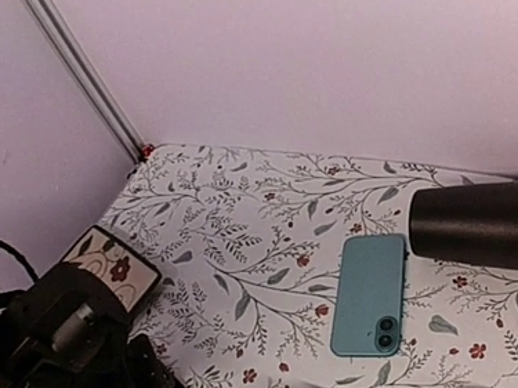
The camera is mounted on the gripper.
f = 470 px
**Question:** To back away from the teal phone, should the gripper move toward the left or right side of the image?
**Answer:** left

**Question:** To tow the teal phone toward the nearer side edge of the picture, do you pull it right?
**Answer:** yes

